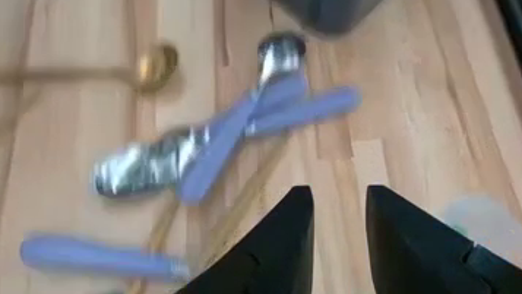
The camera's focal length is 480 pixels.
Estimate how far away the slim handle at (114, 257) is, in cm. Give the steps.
Physical size ≈ 9.4 cm
Endpoints: (20, 249), (186, 264)
Size in pixels = √((186 - 20)² + (264 - 249)²) = 167 px
Depth = focal length × physical size / size in pixels = 480 × 9.4 / 167 = 27.0 cm
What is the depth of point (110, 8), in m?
0.38
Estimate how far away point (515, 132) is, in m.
0.37
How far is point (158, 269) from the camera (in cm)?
27.9
